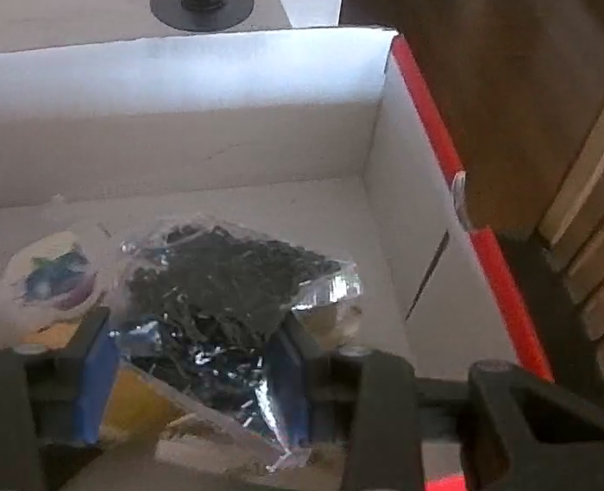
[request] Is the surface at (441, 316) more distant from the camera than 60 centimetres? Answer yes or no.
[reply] no
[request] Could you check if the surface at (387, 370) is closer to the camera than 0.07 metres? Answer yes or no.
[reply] no
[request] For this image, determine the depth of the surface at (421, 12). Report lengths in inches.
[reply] Measured from the camera, the surface at (421, 12) is 71.1 inches away.
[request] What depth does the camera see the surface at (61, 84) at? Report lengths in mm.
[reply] The surface at (61, 84) sits 287 millimetres from the camera.
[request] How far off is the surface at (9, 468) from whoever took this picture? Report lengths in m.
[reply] The depth of the surface at (9, 468) is 0.062 metres.
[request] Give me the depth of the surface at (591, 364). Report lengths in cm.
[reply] Relative to the camera, the surface at (591, 364) sits at a depth of 68.6 centimetres.
